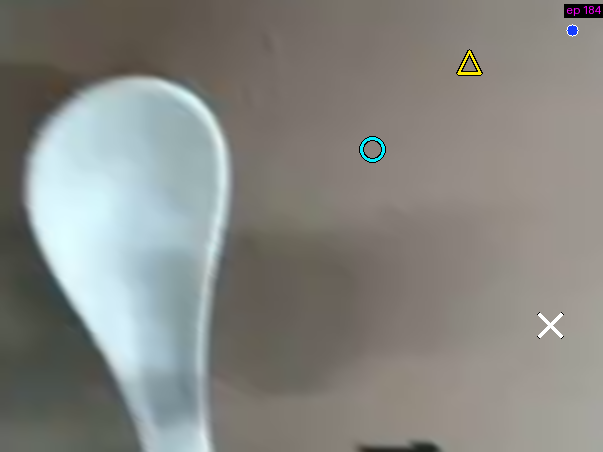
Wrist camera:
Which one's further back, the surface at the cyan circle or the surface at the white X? The surface at the white X.
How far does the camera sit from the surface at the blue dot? ~17.0 cm.
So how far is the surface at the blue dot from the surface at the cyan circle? ~4.4 cm.
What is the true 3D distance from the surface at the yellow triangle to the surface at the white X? ~7.5 cm.
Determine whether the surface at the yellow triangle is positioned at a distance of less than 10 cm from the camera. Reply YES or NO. NO.
